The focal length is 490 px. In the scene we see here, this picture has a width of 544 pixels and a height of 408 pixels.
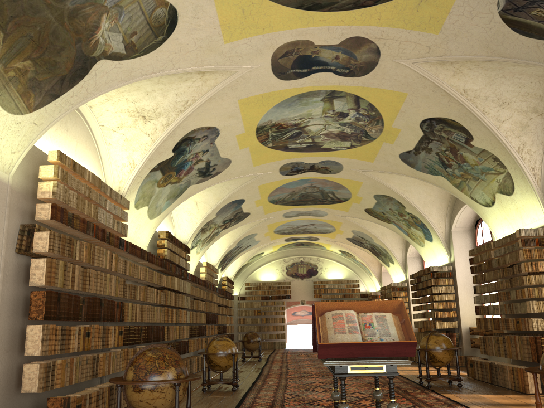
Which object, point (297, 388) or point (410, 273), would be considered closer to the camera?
point (297, 388)

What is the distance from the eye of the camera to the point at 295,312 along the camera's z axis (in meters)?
38.0

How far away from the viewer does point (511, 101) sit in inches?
456

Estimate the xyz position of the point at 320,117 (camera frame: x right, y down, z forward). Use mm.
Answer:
(1400, -2485, 14352)

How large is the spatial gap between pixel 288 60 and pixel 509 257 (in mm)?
7426

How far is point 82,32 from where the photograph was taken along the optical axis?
7.79 metres

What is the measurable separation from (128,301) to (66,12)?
866 cm

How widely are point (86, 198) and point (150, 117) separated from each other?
2.84m

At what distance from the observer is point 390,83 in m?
12.0

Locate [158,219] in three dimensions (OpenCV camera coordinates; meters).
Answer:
(-3.65, 0.50, 15.92)

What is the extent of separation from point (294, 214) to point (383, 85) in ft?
48.6

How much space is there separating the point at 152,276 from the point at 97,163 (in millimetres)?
3859

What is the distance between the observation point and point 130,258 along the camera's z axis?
13.5 meters

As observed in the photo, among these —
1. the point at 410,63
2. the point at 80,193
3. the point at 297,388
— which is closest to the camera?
the point at 80,193

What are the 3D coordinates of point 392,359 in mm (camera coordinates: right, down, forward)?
(1547, 2002, 6309)

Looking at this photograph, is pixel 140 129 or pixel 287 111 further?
pixel 287 111

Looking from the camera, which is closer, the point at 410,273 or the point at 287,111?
the point at 287,111

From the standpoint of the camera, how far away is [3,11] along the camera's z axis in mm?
6514

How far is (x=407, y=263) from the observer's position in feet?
90.1

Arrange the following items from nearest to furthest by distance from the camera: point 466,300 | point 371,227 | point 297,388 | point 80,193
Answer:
point 80,193 < point 297,388 < point 466,300 < point 371,227

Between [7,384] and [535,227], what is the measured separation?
12.5 meters

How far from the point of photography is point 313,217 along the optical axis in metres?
27.3

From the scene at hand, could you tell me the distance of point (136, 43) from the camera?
8.79 m
